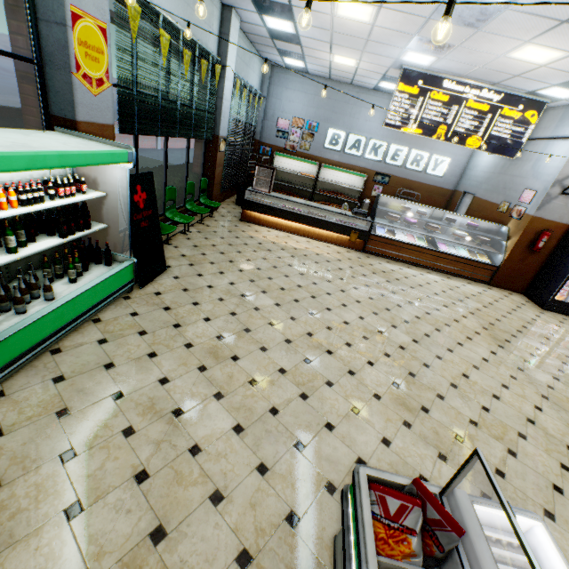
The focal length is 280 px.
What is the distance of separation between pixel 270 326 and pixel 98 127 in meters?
3.62

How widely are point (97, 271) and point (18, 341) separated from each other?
4.60 feet

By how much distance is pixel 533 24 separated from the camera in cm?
449

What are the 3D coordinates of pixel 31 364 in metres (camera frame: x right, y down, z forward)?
(-2.62, 0.82, 2.95)

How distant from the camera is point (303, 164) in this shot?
12.9 metres

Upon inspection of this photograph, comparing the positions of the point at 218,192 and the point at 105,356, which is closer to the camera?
the point at 105,356

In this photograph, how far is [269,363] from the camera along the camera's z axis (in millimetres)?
3730

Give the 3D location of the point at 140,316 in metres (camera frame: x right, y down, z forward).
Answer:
(-2.01, 0.44, 3.98)

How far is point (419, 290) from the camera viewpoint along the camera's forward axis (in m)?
7.17

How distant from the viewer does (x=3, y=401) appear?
2.56 m

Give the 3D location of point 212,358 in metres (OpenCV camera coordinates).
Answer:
(-0.91, 0.93, 3.57)

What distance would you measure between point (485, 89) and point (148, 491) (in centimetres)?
1095

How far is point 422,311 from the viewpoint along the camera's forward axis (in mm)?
6125

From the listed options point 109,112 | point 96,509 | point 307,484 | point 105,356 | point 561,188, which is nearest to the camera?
point 96,509

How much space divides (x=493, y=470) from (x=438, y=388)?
1.12m

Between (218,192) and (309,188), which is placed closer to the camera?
(218,192)

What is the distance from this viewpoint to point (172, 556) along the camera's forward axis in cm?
192

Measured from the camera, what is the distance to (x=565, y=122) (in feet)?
24.6

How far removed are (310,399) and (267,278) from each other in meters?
2.99

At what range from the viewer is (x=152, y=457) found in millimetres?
2426

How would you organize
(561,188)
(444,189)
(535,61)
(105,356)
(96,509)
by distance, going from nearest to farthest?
1. (96,509)
2. (105,356)
3. (535,61)
4. (561,188)
5. (444,189)

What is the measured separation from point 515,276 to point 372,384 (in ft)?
25.1
